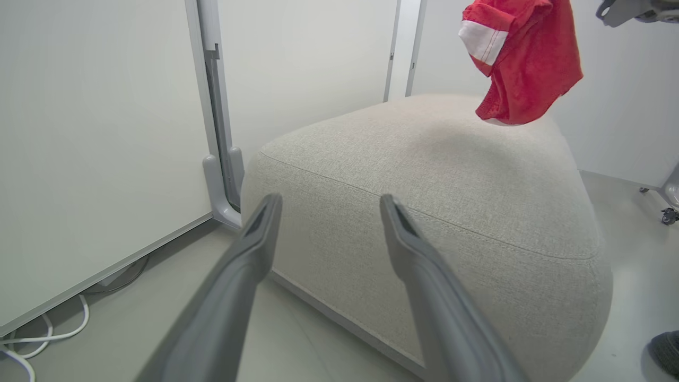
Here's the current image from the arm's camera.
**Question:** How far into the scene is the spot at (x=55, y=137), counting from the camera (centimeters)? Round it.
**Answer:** 40cm

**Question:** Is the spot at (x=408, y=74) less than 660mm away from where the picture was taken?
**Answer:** no

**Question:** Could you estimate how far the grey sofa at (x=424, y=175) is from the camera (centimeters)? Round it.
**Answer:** 35cm

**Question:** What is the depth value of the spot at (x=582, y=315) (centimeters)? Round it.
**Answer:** 25cm

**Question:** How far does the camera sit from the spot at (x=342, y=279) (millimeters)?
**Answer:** 388mm

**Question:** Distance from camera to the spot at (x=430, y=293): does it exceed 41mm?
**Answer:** yes

